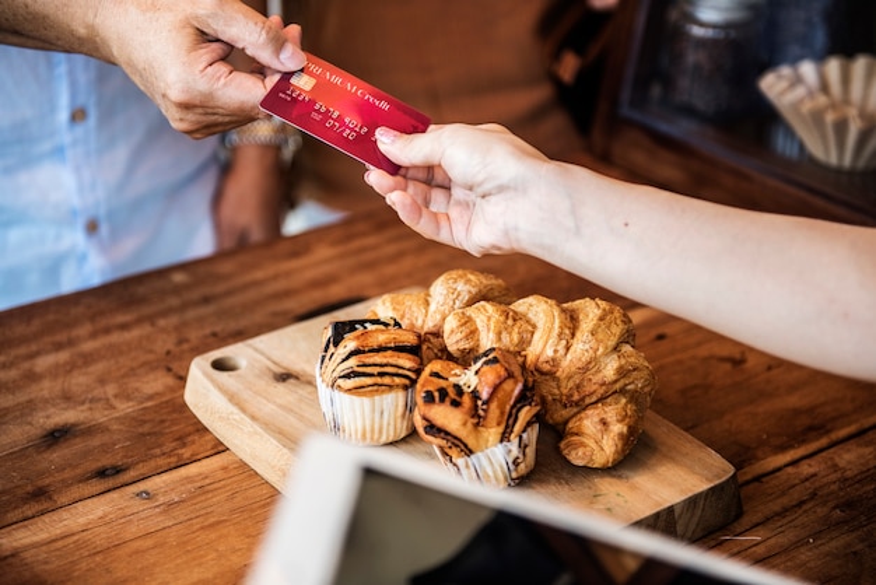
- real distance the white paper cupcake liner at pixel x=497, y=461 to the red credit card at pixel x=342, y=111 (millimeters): 226
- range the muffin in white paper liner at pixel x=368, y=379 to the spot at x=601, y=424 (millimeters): 129
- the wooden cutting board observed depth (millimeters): 910
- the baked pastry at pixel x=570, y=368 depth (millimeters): 861
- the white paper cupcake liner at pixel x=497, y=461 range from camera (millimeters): 826
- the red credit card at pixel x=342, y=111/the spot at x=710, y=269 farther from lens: red credit card at pixel x=342, y=111
